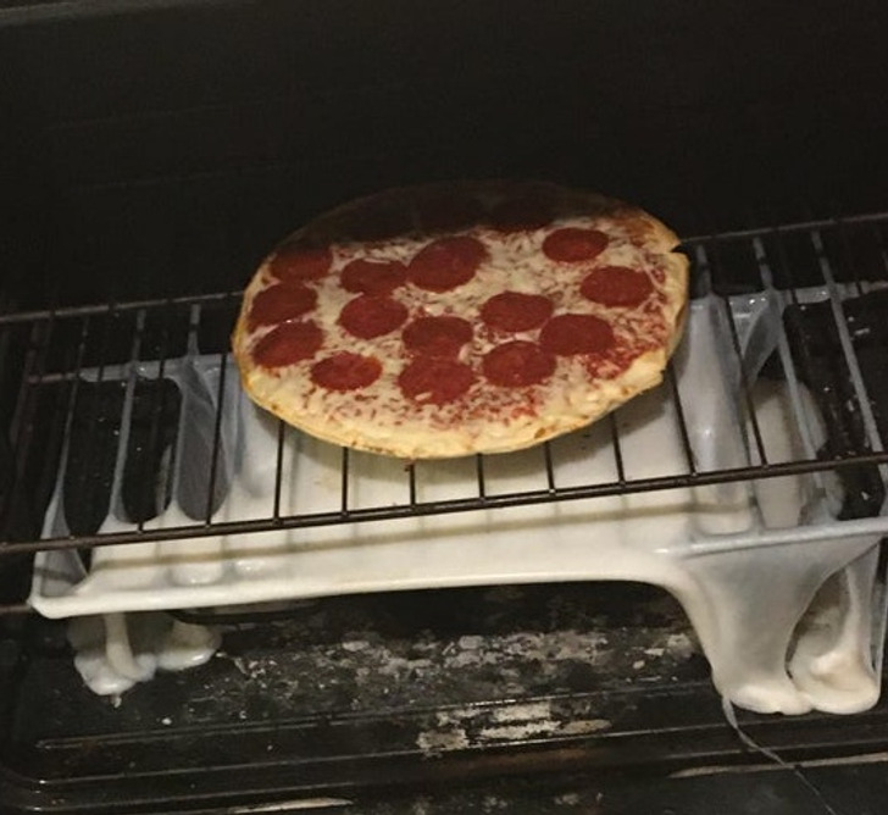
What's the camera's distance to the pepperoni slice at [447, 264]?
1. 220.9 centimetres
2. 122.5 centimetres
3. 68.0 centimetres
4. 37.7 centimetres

2

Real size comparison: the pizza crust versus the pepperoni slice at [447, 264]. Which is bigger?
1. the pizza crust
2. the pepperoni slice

1

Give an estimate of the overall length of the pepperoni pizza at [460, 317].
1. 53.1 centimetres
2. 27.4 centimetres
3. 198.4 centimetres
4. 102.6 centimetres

2

